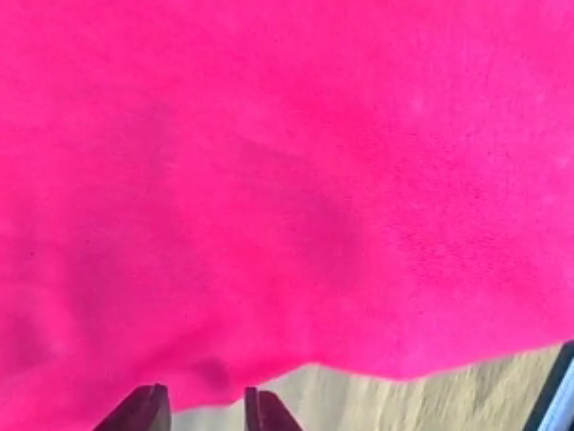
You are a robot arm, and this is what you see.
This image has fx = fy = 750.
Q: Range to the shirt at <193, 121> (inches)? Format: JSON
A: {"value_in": 5.8}
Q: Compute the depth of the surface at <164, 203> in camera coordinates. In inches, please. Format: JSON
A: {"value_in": 6.0}
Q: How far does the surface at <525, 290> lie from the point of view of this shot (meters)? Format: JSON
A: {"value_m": 0.178}
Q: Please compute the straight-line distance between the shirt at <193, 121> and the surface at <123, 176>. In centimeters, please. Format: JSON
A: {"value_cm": 1.8}
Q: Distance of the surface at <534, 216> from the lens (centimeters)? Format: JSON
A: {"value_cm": 17.1}
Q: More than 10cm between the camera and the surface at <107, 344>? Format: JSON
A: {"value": true}
